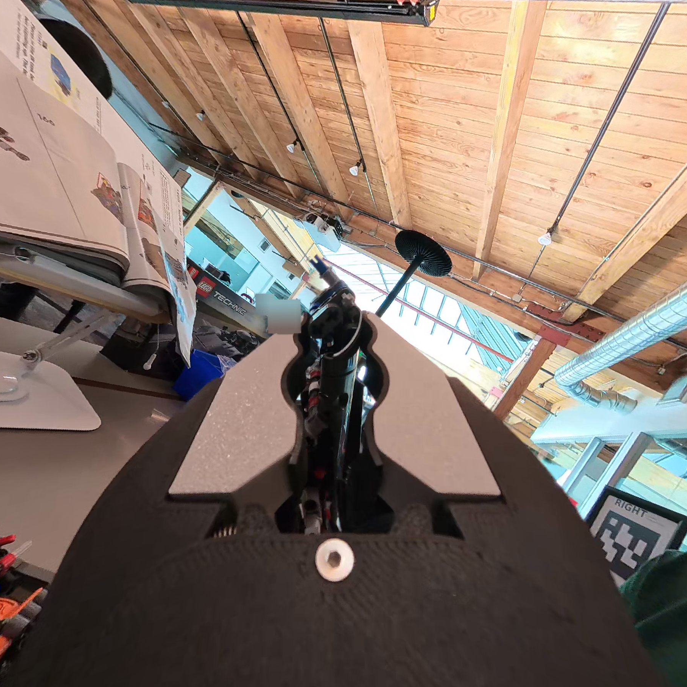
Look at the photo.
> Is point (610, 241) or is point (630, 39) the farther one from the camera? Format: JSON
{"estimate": "point (610, 241)"}
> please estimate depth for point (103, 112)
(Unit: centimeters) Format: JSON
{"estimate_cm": 42}
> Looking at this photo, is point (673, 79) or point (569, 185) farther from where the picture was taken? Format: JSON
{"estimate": "point (569, 185)"}
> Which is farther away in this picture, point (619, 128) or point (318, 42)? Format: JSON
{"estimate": "point (318, 42)"}
